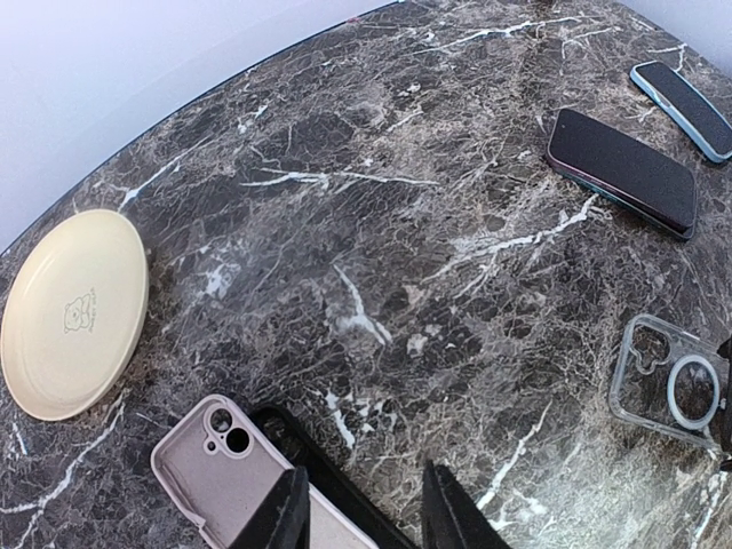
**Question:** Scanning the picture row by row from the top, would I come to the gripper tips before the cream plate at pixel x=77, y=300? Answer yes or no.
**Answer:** No.

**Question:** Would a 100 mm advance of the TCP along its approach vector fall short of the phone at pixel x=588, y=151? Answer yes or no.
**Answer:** Yes

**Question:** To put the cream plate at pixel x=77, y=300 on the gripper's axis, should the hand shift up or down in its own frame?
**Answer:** Go down.

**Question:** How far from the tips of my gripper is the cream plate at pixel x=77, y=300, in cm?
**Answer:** 34.1 cm away.

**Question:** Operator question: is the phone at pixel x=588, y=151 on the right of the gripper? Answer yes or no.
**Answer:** Yes

